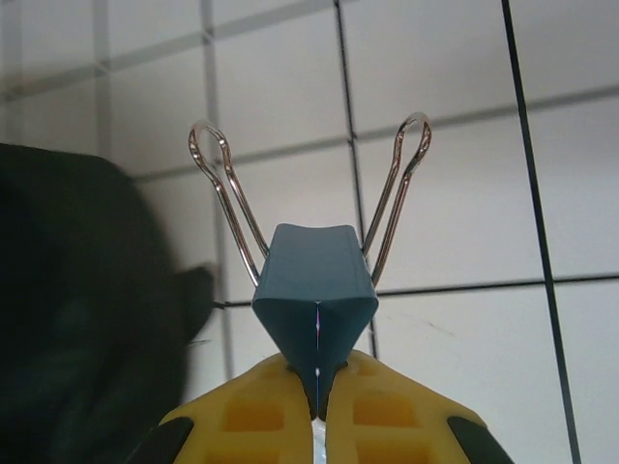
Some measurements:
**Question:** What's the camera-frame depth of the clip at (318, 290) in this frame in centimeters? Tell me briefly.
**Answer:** Estimated at 7.8 cm.

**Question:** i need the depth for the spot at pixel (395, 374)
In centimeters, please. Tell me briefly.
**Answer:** Roughly 7.8 cm from the viewpoint.

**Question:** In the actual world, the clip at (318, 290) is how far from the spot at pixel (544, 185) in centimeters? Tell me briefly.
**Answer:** Roughly 19.2 cm in a straight line.

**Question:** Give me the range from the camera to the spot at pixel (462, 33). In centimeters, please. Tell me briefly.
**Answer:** It's roughly 23.2 cm from the lens.

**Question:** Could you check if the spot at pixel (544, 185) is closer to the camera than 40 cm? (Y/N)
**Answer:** Y.

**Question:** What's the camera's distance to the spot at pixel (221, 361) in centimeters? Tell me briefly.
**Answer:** About 26.1 cm from the camera.

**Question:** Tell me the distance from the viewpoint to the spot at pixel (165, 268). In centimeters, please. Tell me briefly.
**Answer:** 27.3 cm from the camera.

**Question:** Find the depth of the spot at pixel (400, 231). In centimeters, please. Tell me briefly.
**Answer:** 23.4 cm or so.

